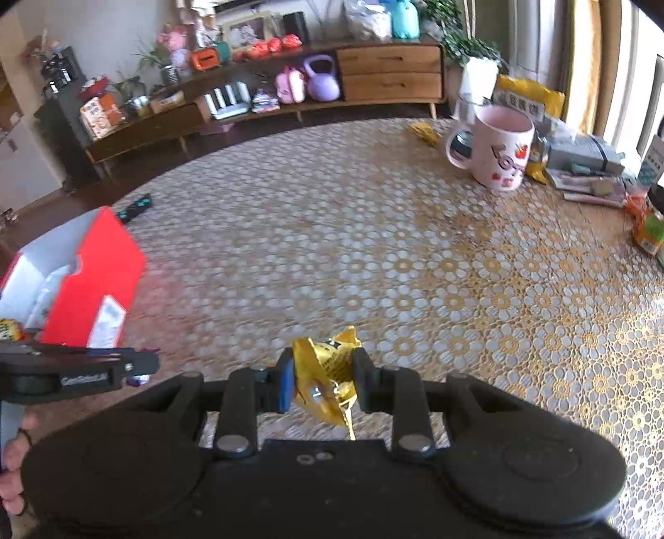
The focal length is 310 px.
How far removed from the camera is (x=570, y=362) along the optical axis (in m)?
0.211

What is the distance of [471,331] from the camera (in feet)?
0.835

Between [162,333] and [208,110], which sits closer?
[162,333]

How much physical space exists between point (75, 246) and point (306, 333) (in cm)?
39.0

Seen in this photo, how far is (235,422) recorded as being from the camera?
0.064m

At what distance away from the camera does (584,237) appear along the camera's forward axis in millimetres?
288

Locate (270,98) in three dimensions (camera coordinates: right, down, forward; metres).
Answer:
(-0.300, -1.015, 1.466)

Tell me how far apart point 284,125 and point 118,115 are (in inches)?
52.73

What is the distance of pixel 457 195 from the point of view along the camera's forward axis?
1.200ft

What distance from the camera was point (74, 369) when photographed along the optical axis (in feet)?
0.385

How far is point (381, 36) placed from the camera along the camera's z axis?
1125 mm

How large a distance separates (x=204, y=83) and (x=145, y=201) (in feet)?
4.960

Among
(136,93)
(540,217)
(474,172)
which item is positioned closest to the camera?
(540,217)

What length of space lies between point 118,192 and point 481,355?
7.405ft

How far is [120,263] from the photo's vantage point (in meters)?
0.340

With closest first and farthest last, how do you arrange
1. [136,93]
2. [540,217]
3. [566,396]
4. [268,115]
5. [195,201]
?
[566,396] → [540,217] → [195,201] → [268,115] → [136,93]

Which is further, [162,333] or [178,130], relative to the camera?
[178,130]

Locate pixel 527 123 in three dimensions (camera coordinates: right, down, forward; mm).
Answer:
(262, -207, 299)

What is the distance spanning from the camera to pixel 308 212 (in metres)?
0.389

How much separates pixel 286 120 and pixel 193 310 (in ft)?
5.683

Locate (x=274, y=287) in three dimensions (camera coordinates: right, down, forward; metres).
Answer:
(-0.053, 0.005, 0.325)

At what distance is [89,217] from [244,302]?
0.261 m

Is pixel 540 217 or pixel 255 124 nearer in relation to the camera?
pixel 540 217
